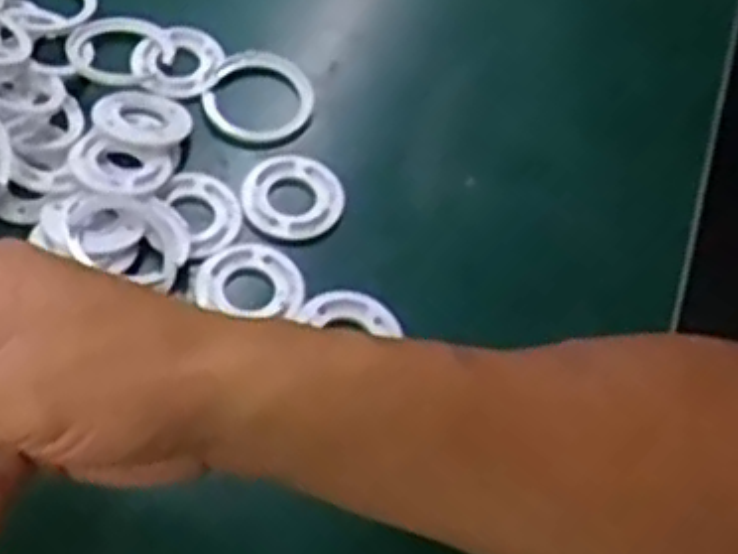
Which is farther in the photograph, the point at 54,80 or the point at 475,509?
the point at 54,80

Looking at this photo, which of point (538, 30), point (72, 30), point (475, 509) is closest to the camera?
point (475, 509)

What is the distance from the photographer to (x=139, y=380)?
314 mm

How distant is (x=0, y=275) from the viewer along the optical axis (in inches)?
12.68

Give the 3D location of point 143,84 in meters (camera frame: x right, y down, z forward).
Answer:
(-0.105, -0.090, 0.509)

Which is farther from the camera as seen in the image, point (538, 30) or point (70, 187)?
point (538, 30)

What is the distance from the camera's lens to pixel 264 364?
1.082ft

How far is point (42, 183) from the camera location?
46.0 centimetres

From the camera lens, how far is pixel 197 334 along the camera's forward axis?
328mm

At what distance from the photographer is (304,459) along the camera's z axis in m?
0.34

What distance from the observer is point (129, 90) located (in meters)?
0.51

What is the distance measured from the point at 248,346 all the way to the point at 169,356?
25 mm

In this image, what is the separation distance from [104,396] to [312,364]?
0.209 feet

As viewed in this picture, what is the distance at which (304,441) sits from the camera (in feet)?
1.12

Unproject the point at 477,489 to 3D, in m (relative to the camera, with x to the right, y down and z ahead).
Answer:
(0.032, 0.066, 0.363)

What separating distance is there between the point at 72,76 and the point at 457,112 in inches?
11.52

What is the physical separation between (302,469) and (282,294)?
12.6 centimetres

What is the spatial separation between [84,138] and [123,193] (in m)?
0.04

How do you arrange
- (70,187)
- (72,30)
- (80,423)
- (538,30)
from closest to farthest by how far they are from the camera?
1. (80,423)
2. (70,187)
3. (72,30)
4. (538,30)

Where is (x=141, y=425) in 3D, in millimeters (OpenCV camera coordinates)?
(-65, 42, 313)

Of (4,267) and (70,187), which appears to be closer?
(4,267)

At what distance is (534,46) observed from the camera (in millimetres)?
651

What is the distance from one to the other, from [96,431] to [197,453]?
0.04 meters
